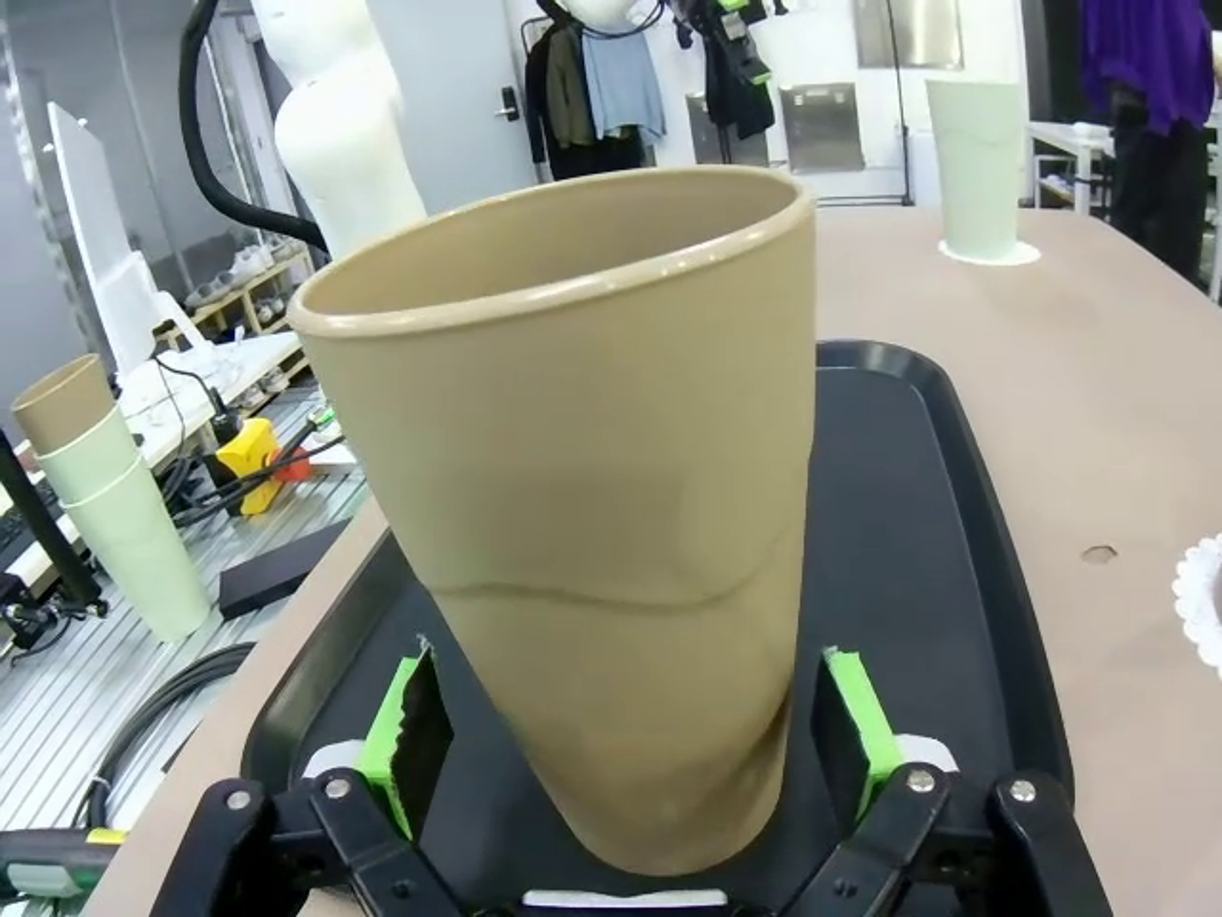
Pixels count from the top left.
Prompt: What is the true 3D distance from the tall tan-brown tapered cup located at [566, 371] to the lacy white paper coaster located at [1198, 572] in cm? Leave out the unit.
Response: 27.2

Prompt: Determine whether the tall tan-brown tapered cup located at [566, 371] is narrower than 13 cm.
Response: Yes.

